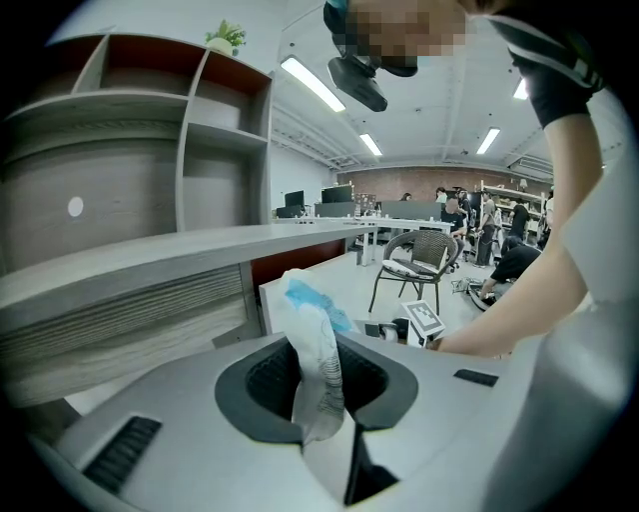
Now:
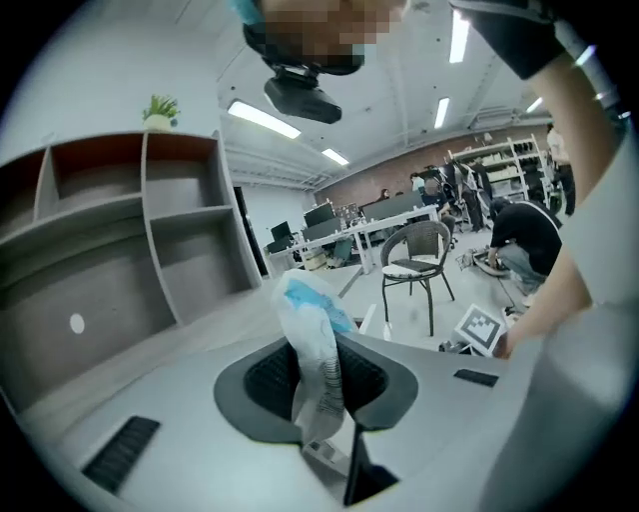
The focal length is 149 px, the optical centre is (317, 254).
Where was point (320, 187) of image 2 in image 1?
[346, 170]
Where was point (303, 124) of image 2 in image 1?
[349, 102]
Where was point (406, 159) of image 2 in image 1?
[439, 172]
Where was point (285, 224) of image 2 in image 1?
[300, 193]
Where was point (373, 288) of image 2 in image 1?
[366, 279]
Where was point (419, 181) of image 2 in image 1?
[444, 197]
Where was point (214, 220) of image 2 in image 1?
[245, 150]
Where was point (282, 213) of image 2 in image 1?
[301, 182]
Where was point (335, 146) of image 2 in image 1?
[374, 134]
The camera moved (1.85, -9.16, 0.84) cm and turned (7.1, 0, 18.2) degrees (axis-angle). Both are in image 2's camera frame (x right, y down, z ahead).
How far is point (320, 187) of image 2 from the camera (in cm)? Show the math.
In image 1: (346, 170)
Lens distortion: too large to triangulate
Estimated depth ~ 532.2 cm
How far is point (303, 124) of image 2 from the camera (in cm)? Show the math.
In image 1: (349, 102)
Lens distortion: too large to triangulate
Estimated depth ~ 233.3 cm
